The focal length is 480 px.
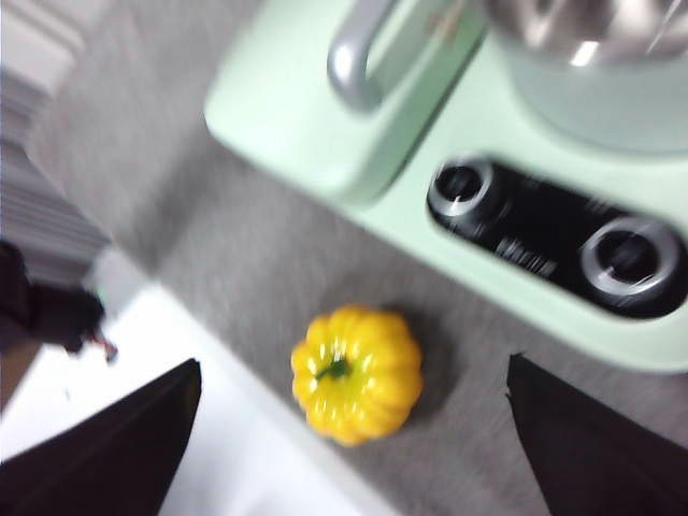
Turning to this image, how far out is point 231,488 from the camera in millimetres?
361

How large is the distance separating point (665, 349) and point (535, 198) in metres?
0.090

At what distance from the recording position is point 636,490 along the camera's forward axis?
0.241 feet

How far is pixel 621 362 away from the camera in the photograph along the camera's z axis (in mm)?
214

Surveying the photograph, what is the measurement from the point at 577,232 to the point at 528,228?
2.3 cm

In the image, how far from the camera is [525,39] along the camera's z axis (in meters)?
0.195

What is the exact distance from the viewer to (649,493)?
0.232ft

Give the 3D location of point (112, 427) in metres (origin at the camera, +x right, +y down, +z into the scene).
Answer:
(-0.043, 0.031, 0.087)

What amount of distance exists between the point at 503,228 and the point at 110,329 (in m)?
0.406

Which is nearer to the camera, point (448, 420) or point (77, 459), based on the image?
point (77, 459)

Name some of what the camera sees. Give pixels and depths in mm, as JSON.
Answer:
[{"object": "grey desk", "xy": [216, 259], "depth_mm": 437}]

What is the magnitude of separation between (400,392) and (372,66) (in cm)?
18.1

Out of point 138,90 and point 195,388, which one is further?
point 138,90

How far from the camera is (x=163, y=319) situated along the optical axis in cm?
45.0

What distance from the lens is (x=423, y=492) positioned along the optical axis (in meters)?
0.293

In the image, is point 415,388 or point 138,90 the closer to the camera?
point 415,388

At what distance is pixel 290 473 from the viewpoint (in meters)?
0.340

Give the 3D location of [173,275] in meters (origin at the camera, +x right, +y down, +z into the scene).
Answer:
(-0.170, 0.018, 0.461)
